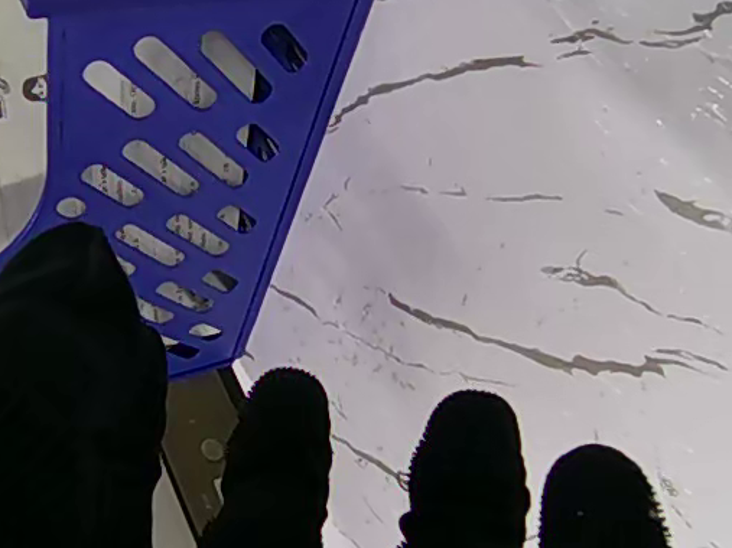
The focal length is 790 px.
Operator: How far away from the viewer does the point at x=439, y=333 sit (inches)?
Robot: About 12.0 inches.
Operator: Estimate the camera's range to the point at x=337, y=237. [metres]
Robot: I'd estimate 0.355 metres.
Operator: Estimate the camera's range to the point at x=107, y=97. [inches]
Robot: I'd say 10.9 inches.
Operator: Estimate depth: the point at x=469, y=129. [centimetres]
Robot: Around 27.2 centimetres.
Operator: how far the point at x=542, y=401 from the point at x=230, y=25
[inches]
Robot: It comes to 6.5 inches.
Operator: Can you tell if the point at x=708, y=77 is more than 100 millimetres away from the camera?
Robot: Yep.
